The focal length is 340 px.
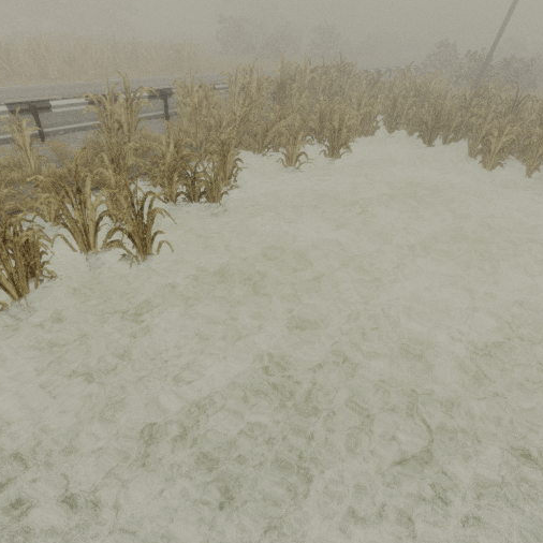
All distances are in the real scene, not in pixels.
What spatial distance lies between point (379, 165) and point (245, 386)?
9.31 metres

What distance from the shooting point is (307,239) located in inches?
283

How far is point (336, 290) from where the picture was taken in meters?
5.90

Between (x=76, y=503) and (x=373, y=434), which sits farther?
(x=373, y=434)

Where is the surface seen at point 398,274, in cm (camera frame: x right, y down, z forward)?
(235, 4, 643)

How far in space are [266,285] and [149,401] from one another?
8.57 feet

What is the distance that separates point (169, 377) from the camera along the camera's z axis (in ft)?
14.0

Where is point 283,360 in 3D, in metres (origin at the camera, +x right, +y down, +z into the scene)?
(0.16, 1.17, 4.61)

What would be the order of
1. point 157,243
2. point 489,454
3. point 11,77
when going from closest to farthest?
point 489,454, point 157,243, point 11,77

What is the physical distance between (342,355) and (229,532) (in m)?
2.43

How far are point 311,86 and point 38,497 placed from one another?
47.5 feet

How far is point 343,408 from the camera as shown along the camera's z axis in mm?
4117

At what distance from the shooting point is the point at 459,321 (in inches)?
217

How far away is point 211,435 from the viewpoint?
12.2 ft

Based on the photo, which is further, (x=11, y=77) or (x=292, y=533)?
(x=11, y=77)

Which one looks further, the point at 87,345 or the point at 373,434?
the point at 87,345

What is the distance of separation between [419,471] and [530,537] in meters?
0.97

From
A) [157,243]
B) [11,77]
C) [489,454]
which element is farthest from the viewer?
[11,77]

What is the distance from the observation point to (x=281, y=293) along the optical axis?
18.8 feet

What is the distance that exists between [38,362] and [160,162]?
397 cm

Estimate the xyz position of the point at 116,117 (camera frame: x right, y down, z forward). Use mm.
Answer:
(-3307, -3287, 7100)

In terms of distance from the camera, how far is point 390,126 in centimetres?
1275

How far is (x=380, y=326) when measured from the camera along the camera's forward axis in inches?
207
